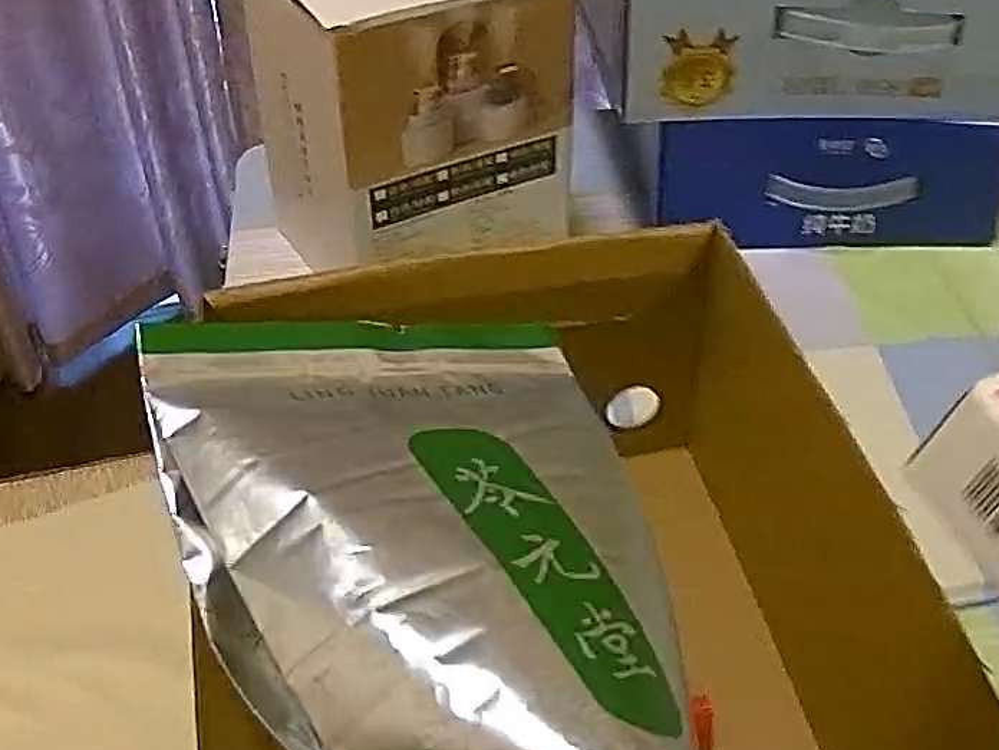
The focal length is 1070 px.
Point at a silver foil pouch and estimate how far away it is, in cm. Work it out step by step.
Position in the image: (412, 536)
Edge pixels: (276, 737), (671, 630)
Apparent size = sqrt((671 - 276)^2 + (737 - 630)^2) = 409 px
Real size ≈ 5.4 cm
Depth = focal length * real size / apparent size = 1070 * 5.4 / 409 = 14.1 cm
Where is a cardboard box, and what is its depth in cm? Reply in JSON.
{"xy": [412, 56], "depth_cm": 46.6}
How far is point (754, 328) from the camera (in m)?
0.401
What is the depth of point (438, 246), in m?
0.555
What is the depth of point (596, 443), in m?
0.172
